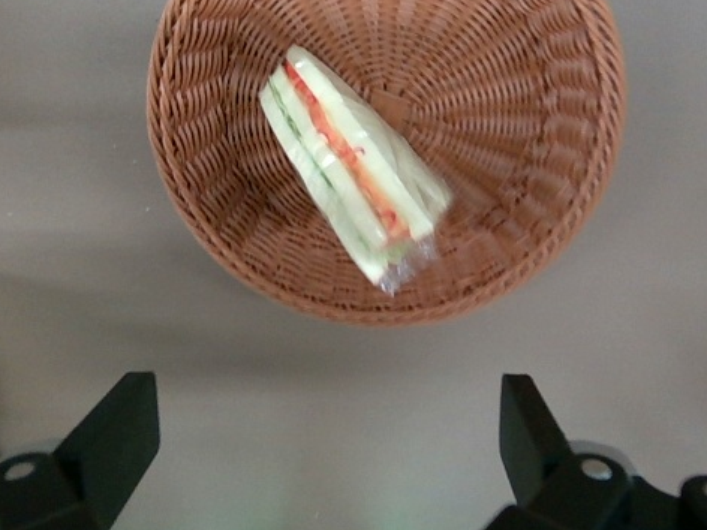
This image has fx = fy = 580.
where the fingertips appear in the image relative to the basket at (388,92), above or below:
below
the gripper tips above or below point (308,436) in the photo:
above
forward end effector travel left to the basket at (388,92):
241 mm
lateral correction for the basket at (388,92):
right by 21 mm
